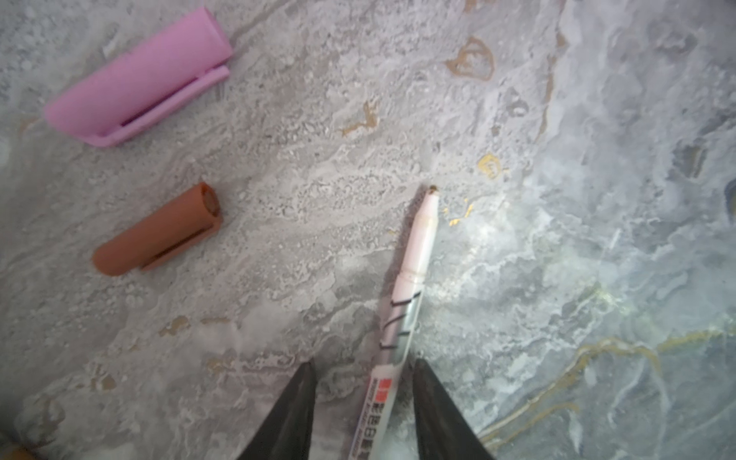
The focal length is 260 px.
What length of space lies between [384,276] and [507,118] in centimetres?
6.8

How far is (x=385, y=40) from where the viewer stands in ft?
0.290

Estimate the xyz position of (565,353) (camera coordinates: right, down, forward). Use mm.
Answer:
(77, 46, 100)

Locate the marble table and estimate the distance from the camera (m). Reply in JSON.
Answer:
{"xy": [597, 199], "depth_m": 0.095}

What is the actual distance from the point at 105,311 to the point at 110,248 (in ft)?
0.091

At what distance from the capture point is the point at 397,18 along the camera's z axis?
8.8 centimetres

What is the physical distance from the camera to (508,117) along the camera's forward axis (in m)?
0.091

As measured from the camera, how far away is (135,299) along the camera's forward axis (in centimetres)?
9.4

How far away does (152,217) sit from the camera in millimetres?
83

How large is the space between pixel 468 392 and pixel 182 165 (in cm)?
13.2

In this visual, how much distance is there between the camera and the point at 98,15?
3.38 inches

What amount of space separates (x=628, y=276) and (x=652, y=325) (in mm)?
21

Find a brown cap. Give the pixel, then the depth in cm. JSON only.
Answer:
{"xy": [159, 233], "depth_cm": 8.2}

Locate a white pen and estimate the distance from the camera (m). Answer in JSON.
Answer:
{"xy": [414, 255], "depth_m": 0.087}

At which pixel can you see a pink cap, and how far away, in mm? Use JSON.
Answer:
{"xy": [139, 79], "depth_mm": 78}

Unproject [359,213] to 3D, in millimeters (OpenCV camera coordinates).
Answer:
(-2, -4, 93)

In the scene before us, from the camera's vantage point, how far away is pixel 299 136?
0.090 meters

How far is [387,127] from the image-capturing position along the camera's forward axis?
9.1 centimetres
